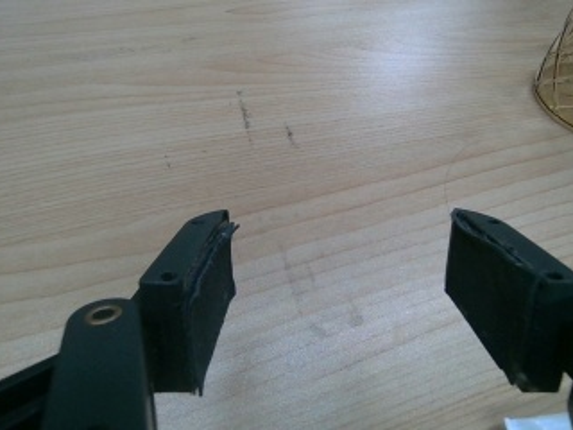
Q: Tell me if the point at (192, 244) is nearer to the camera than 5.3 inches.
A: Yes
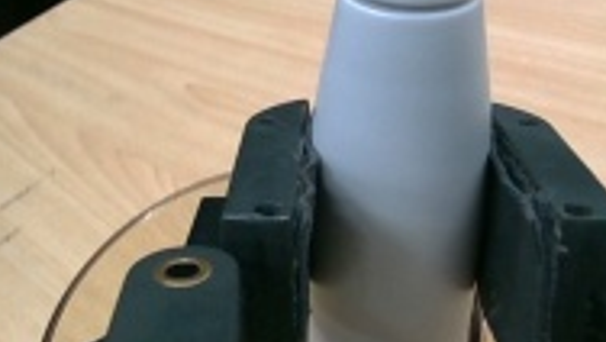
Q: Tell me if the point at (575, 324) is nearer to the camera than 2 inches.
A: No
